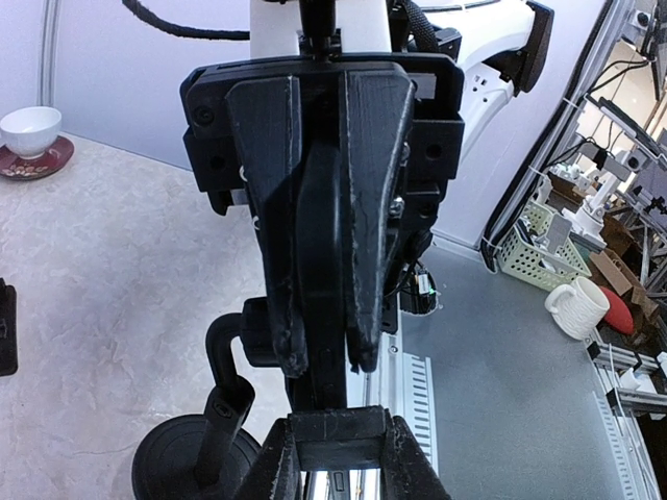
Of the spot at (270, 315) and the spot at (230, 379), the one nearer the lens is the spot at (270, 315).
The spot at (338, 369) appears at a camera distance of 7.7cm.
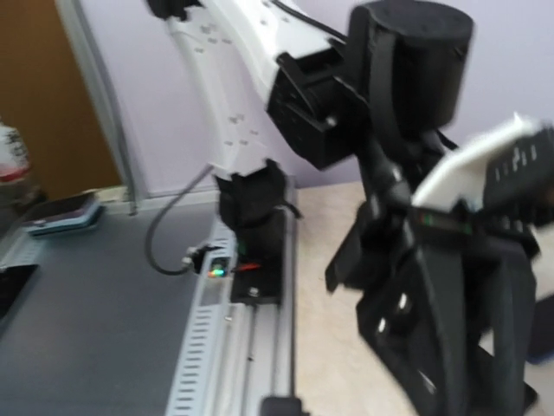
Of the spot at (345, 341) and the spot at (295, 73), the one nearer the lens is the spot at (295, 73).
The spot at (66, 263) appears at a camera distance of 69.7cm.
